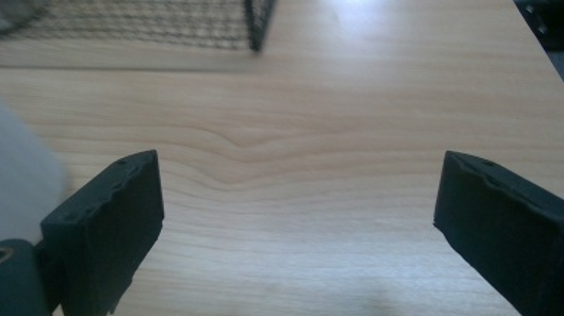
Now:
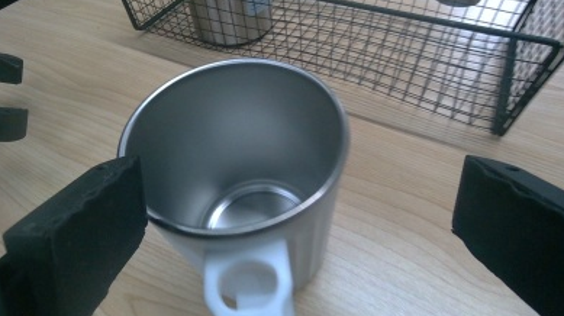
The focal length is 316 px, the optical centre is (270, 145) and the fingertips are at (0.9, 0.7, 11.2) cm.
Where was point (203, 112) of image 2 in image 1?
out of view
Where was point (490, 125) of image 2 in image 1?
[249, 44]
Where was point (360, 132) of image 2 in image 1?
[134, 84]
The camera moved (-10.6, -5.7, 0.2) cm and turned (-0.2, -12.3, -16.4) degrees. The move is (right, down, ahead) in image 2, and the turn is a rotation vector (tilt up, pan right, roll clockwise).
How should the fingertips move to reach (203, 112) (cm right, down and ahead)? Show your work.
Same point in image 1: out of view, so can't triangulate
Depth by eye: about 15.5 cm
Right of the camera = (x - centre x) * depth / focal length = (203 - 270) * 15.5 / 316 = -3.3 cm
Down from the camera = (y - centre y) * depth / focal length = (112 - 145) * 15.5 / 316 = -1.6 cm
Offset = (right, down, depth) - fingertips = (-3.3, -1.6, 15.5) - (0.9, 0.7, 11.2) = (-4.2, -2.3, 4.3) cm
If I closed now, would that point be between the fingertips? no
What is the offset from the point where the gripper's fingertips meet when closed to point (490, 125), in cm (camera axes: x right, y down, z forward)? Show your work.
Same point in image 1: (249, 44)
Lens distortion: small
With the camera's turn undone = (249, 44) rotated by (0.2, 12.3, 16.4) degrees = (347, 49)
Parallax in x = 347 - 490 = -143 px
Pixels from centre = 347 - 270 = 77 px
Depth = (focal length * move right - pixels from centre * move ahead) / parallax = (316 * (-10.6) - 77 * 0.2) / (-143) = (-3349.6 - 15.4) / (-143) = -3365 / (-143) = 23.5 cm
Right of the camera: about 16.5 cm
Down from the camera: about -1.6 cm
Offset = (right, down, depth) - fingertips = (16.5, -1.6, 23.5) - (0.9, 0.7, 11.2) = (15.6, -2.3, 12.3) cm
If I closed now, would that point be between the fingertips? no
